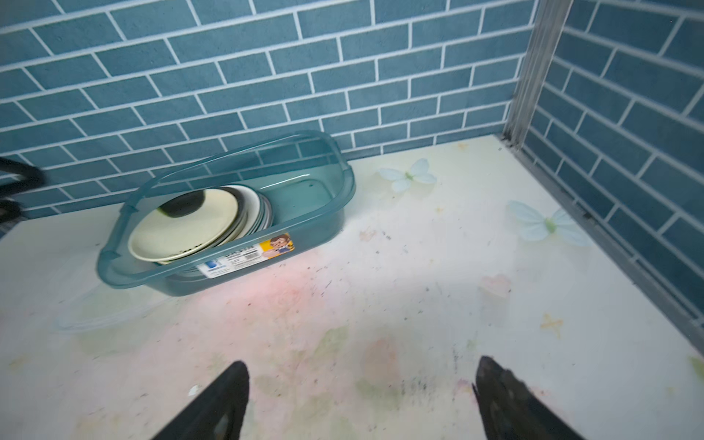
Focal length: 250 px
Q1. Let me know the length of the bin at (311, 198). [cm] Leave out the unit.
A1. 36.9

